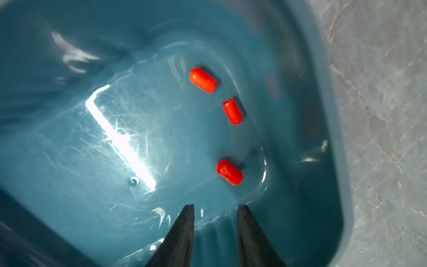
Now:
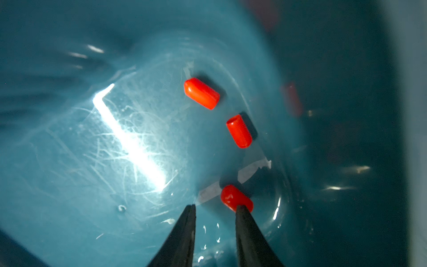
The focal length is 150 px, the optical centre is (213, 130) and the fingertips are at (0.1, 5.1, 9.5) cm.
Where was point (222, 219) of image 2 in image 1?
[218, 188]
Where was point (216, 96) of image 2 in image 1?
[214, 82]
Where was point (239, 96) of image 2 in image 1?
[232, 83]
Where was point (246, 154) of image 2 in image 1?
[238, 131]
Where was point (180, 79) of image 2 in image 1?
[185, 70]
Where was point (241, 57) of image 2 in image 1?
[233, 52]
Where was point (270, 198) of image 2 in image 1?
[257, 167]
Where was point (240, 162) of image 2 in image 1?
[233, 138]
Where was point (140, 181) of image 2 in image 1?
[151, 155]
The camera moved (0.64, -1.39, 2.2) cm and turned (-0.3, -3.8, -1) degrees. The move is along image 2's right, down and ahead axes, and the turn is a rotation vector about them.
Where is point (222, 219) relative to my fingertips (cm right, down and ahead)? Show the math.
In image 1: (218, 188)
Lens distortion: small
Corrected for the turn = (218, 188) rotated by (0.3, 3.8, 1) degrees = (227, 188)
Shift in y = 188 - 219 = -31 px
Pixels from centre = 188 - 130 = 58 px
Depth = (focal length * move down - pixels from centre * move ahead) / shift = (150 * (-1.39) - 58 * 2.2) / (-31) = (-208.5 - 127.6) / (-31) = -336.1 / (-31) = 10.8 cm
Right of the camera: about 0.7 cm
Down from the camera: about 5.9 cm
From the fingertips = (right, down, depth) - fingertips = (0.7, 5.9, 10.8) - (0.1, 5.1, 9.5) = (0.6, 0.8, 1.3) cm
Would closing now pinch that exact spot? maybe
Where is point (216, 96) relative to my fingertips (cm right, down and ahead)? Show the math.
In image 1: (214, 82)
Lens distortion: small, but non-square pixels can throw off triangulation
Depth by eye: about 7.7 cm
Right of the camera = (x - centre x) * depth / focal length = (216 - 213) * 7.7 / 150 = 0.2 cm
Down from the camera = (y - centre y) * depth / focal length = (96 - 130) * 7.7 / 150 = -1.7 cm
From the fingertips = (right, down, depth) - fingertips = (0.2, -1.7, 7.7) - (0.1, 5.1, 9.5) = (0.1, -6.8, -1.8) cm
Would closing now pinch that exact spot? no
